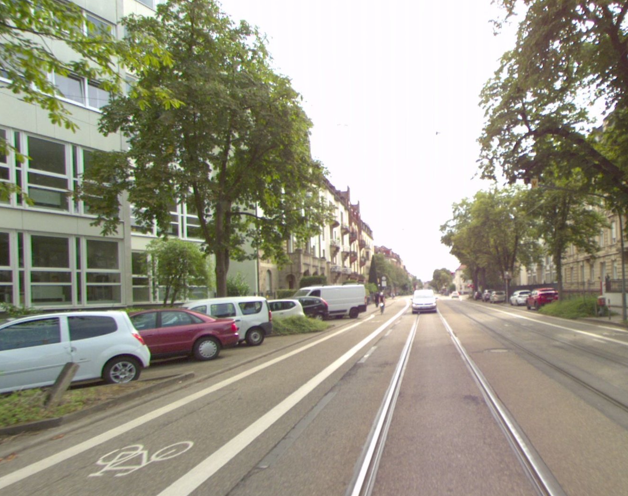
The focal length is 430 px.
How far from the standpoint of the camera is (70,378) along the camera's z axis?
7.01m

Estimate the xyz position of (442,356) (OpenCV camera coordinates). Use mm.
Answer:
(3287, 2735, 10273)

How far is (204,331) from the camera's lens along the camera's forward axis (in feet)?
39.0

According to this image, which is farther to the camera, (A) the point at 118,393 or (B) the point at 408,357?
(B) the point at 408,357

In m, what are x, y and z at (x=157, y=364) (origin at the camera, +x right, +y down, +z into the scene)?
(-3.50, 2.85, 11.39)

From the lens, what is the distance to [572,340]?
37.3 ft

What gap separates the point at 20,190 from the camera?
19411 millimetres

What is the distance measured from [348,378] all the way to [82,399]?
14.6 ft

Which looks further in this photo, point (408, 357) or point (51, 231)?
point (51, 231)

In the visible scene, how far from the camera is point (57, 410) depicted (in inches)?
272

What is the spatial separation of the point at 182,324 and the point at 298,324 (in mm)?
6755

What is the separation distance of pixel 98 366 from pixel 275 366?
368cm

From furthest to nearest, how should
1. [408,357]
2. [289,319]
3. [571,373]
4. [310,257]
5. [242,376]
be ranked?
[310,257], [289,319], [408,357], [242,376], [571,373]

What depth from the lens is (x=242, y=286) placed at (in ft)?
96.7

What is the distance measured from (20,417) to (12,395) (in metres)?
2.07

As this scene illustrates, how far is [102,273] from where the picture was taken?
21061 millimetres

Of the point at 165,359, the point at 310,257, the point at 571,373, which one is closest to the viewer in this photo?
the point at 571,373

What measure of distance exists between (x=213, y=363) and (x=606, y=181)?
50.5 ft

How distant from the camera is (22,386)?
832 cm

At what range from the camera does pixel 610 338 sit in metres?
11.3

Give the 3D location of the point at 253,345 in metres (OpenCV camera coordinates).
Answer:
(-1.73, 3.19, 14.70)

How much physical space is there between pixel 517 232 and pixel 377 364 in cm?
3472

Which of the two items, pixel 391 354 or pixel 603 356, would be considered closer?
pixel 603 356
